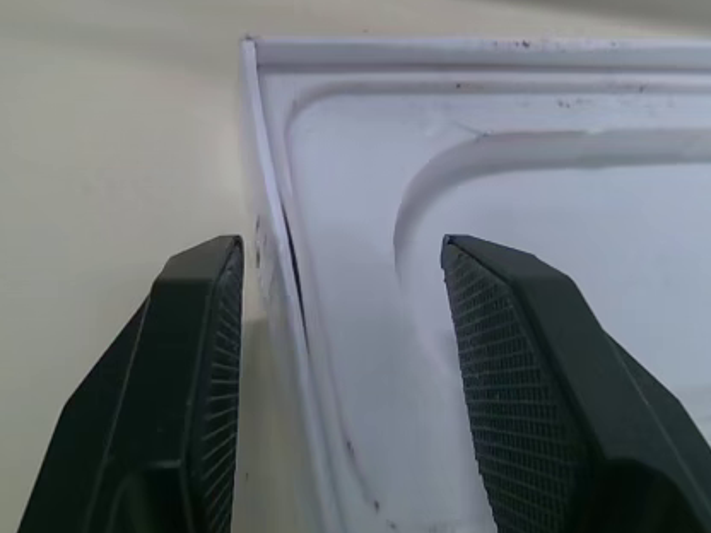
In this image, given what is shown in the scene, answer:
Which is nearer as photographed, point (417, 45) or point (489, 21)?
point (417, 45)

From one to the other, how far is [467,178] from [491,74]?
20 millimetres

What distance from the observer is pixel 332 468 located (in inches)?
3.47

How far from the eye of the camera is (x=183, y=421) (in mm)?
61

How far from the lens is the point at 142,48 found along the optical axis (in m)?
0.133

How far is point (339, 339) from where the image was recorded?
0.318 feet

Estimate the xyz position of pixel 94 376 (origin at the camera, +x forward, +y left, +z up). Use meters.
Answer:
(0.065, 0.026, -0.011)

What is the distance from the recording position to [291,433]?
0.096 m

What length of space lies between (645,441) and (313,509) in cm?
4.2

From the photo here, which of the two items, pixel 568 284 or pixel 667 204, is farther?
pixel 667 204

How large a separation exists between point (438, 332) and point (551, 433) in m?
0.046

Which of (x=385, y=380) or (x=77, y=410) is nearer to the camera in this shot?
(x=77, y=410)

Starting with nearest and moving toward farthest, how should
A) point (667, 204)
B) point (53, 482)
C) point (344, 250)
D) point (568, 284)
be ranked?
point (53, 482)
point (568, 284)
point (344, 250)
point (667, 204)

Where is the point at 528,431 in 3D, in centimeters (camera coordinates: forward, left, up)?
(7.2, -1.7, -1.7)

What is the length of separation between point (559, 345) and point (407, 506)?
0.033 m

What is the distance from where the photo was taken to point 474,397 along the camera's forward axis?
0.295 ft

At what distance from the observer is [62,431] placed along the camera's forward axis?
0.200 feet

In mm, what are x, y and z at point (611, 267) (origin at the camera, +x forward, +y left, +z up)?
(127, -46, 0)

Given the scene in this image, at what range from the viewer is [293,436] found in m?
0.096

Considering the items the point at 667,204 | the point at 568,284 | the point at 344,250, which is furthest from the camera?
the point at 667,204

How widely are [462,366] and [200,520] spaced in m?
0.046

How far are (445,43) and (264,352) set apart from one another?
2.58 inches

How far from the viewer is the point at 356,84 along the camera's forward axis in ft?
0.392
